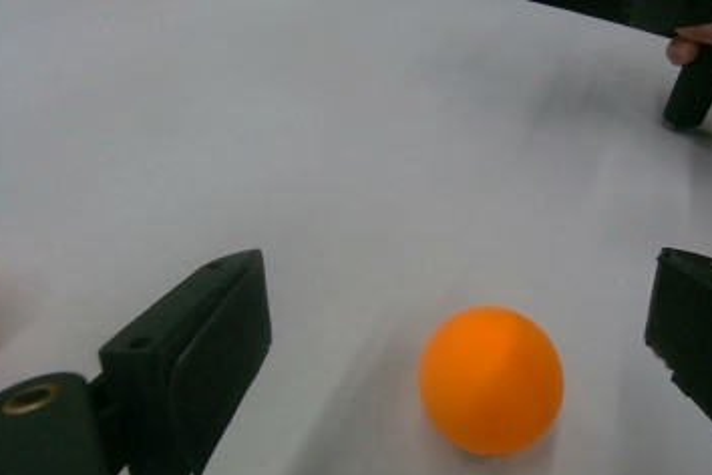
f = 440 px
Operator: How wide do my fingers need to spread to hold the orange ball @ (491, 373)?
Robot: 39 millimetres
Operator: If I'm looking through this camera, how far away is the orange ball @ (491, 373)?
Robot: 112 millimetres
